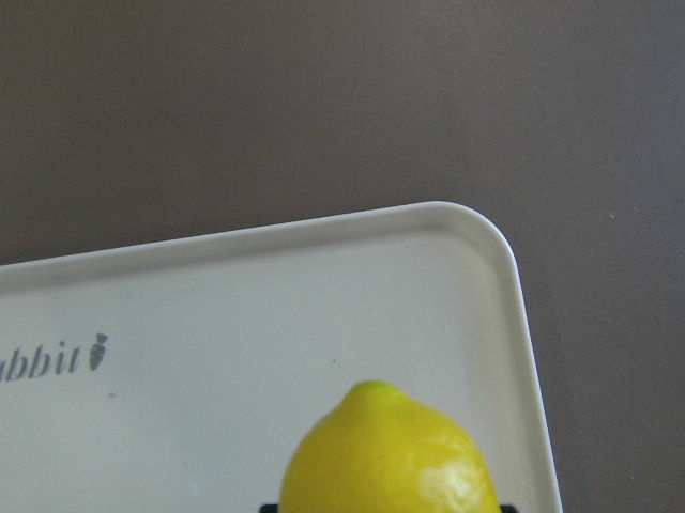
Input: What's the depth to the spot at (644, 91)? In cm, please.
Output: 23.3
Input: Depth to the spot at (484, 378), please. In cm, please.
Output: 22.0
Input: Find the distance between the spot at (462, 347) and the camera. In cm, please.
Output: 22.2
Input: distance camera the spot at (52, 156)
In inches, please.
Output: 9.7
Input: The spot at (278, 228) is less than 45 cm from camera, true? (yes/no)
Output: Yes.
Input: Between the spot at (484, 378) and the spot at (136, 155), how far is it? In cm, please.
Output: 19.7
